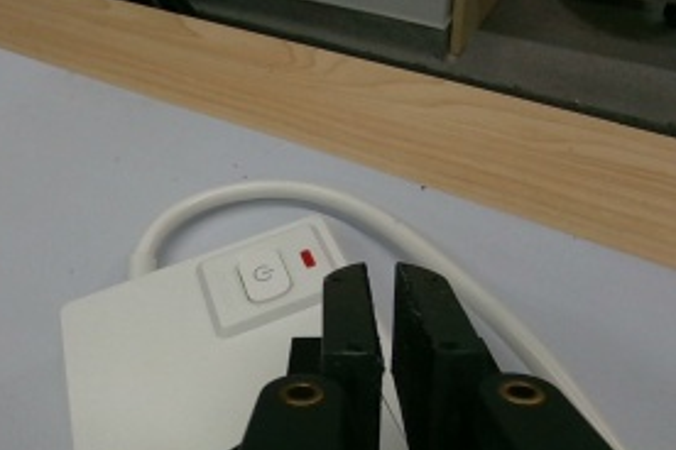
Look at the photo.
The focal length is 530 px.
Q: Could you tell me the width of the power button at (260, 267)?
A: About 1.3 cm.
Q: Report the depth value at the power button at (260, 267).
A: About 15.7 cm.
